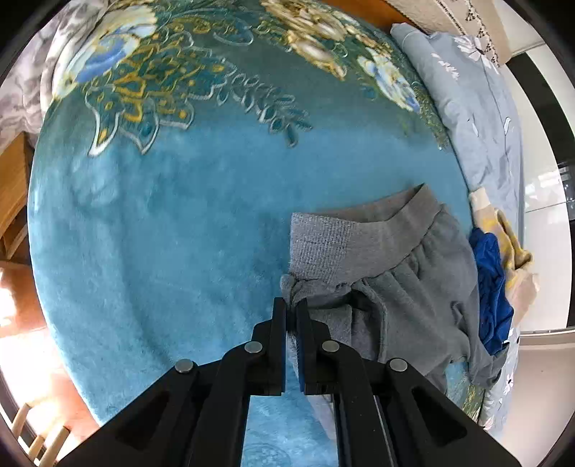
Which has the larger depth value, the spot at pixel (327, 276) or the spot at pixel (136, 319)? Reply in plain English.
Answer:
Ranking the spot at pixel (327, 276) and the spot at pixel (136, 319) by depth, the farther comes out as the spot at pixel (327, 276).
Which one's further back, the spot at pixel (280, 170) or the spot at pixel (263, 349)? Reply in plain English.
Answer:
Of the spot at pixel (280, 170) and the spot at pixel (263, 349), the camera is farther from the spot at pixel (280, 170).
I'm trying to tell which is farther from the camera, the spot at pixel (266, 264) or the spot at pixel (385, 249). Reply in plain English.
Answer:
Looking at the spot at pixel (266, 264) and the spot at pixel (385, 249), the one further back is the spot at pixel (385, 249).
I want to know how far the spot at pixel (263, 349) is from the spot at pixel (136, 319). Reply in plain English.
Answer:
Going straight from the spot at pixel (263, 349) to the spot at pixel (136, 319) covers 3.7in.
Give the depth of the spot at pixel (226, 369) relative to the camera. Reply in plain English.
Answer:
From where the picture was taken, the spot at pixel (226, 369) is about 2.5in away.
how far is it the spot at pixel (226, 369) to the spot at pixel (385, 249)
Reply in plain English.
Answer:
Between the spot at pixel (226, 369) and the spot at pixel (385, 249), the distance is 6.7in.
